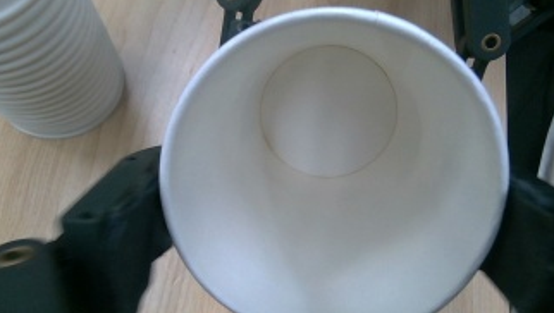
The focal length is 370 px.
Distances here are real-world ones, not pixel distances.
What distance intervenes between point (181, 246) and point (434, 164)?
0.219 ft

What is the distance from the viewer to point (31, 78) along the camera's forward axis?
15.7 centimetres

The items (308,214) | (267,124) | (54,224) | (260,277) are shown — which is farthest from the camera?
(54,224)

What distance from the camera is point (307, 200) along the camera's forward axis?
0.13 m

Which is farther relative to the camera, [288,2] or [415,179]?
[288,2]

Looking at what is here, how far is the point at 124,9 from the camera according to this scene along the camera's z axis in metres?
0.24

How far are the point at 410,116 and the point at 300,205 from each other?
0.148ft

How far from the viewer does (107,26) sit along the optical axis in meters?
0.24

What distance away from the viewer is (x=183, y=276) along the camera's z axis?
0.638 feet

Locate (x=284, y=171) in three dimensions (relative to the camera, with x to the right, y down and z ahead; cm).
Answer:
(0.3, 0.6, 14.4)

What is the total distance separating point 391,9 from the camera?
267mm

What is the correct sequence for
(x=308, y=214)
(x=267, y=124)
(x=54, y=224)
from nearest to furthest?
1. (x=308, y=214)
2. (x=267, y=124)
3. (x=54, y=224)

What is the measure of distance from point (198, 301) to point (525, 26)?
0.589 ft

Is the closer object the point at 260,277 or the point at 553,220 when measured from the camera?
the point at 553,220

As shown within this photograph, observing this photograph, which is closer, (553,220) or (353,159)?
(553,220)

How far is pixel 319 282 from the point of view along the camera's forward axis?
9.2cm

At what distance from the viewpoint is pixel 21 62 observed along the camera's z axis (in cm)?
14.8

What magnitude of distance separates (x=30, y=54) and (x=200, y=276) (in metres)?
0.12

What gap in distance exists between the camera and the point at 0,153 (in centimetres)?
20.4

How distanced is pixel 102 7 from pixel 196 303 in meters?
0.19

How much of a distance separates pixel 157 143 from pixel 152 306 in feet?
0.29

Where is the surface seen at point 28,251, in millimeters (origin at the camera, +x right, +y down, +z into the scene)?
(-44, 17, 64)

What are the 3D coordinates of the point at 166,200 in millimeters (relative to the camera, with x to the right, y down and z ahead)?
(-23, 9, 78)
